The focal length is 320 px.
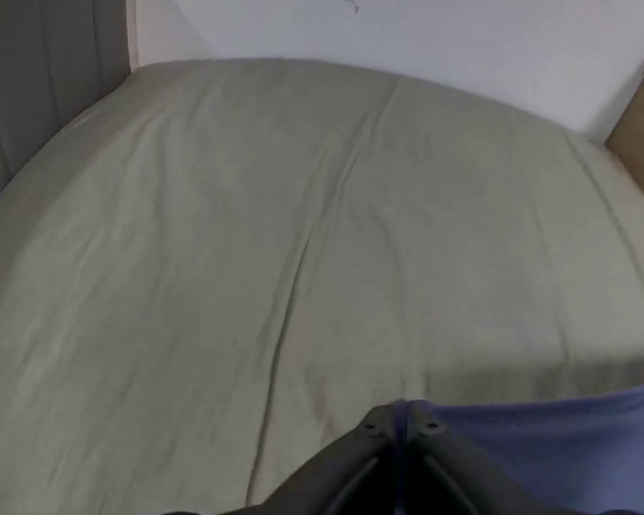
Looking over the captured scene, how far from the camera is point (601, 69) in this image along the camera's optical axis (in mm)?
578

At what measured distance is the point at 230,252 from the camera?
300 millimetres

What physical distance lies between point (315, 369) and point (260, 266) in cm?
10.8

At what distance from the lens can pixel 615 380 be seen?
0.21 meters

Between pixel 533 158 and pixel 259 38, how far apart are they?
2.361 feet

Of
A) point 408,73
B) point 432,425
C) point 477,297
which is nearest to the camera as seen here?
point 432,425

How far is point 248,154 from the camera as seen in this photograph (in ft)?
1.35

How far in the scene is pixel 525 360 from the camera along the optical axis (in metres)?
0.23

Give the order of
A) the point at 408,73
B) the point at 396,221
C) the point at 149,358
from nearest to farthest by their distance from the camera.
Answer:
1. the point at 149,358
2. the point at 396,221
3. the point at 408,73

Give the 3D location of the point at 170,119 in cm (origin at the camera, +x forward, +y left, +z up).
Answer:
(48.2, 26.6, 23.0)

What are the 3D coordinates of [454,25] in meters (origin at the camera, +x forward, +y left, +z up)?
(0.619, -0.291, 0.596)

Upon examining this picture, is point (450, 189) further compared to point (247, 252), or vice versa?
point (450, 189)

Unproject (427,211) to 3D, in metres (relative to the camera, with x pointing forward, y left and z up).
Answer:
(0.359, -0.122, 0.055)

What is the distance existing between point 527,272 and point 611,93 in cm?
90.4

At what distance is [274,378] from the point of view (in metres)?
0.23

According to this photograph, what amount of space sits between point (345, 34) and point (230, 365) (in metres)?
0.79

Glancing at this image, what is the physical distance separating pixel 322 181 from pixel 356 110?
0.23 metres

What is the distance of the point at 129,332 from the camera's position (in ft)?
0.79

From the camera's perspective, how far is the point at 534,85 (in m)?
0.69

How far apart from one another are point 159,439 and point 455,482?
21.3cm

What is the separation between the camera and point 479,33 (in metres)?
0.62

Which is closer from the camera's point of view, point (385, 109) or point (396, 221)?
point (396, 221)
